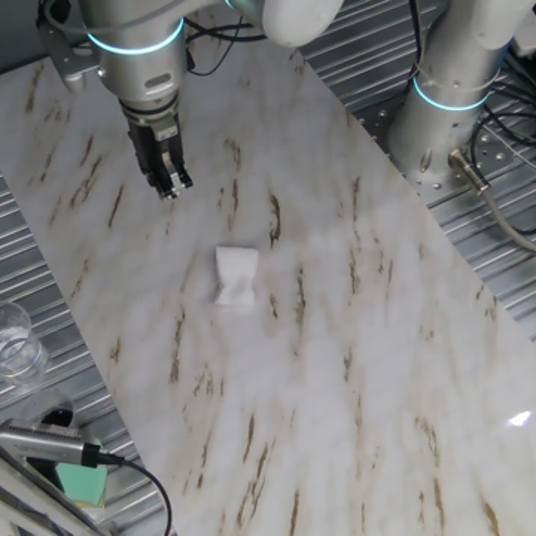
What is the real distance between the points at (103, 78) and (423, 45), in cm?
52.7
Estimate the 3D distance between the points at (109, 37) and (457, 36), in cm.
52.2
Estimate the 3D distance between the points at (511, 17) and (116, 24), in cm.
55.1
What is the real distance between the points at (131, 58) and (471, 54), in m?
0.521
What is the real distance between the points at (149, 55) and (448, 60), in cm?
49.8
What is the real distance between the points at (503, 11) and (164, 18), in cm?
48.0
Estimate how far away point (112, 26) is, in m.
0.653
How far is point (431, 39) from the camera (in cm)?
101.4
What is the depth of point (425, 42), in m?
1.036
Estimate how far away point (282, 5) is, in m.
0.615
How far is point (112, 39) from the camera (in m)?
0.669
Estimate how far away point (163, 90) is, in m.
0.741
